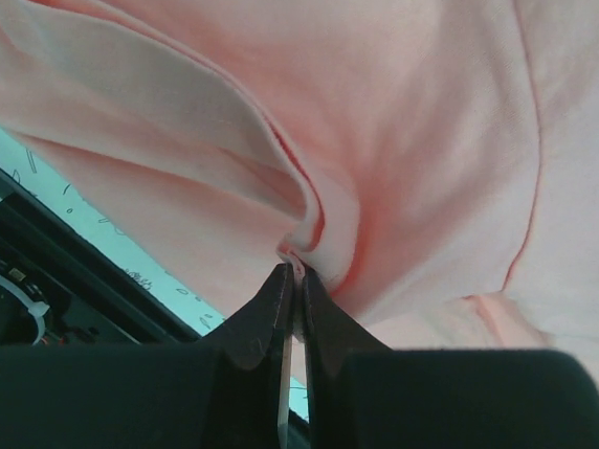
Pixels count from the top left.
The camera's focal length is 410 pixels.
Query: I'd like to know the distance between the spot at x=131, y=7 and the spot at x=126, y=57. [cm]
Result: About 1.7 cm apart.
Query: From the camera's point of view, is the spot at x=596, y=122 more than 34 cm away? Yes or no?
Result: No.
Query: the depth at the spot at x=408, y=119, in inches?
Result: I'd estimate 6.3 in.
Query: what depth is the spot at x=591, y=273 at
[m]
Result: The depth is 0.175 m.
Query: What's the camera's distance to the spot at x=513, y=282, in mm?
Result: The camera is 182 mm from the spot at x=513, y=282.
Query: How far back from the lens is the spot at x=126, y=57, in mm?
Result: 150 mm from the camera.
